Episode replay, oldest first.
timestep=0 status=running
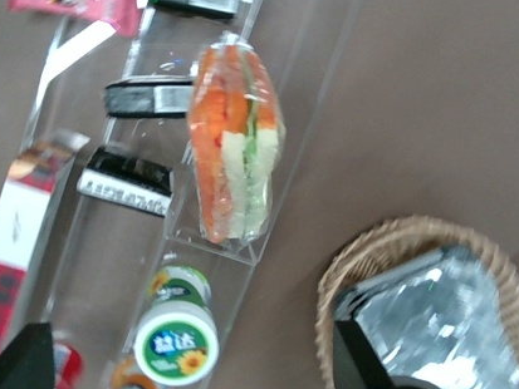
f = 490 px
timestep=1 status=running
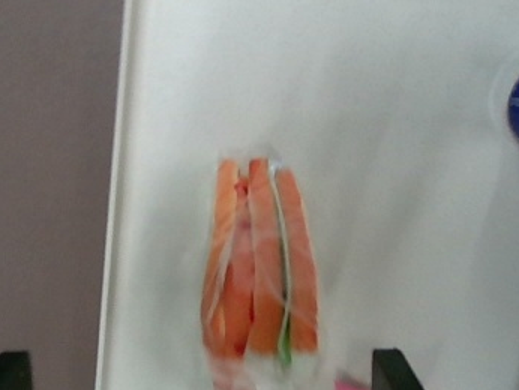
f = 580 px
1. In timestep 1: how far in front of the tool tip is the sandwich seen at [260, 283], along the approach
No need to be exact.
The forward distance from the fingertips along the tool axis to the sandwich seen at [260, 283] is 7 cm.
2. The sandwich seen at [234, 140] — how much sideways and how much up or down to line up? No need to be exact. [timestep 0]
Getting the TCP in line with the sandwich seen at [234, 140] takes 1 cm to the right and 5 cm up.
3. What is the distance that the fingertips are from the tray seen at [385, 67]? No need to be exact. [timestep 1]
The gap between the jaw tips and the tray seen at [385, 67] is about 19 cm.
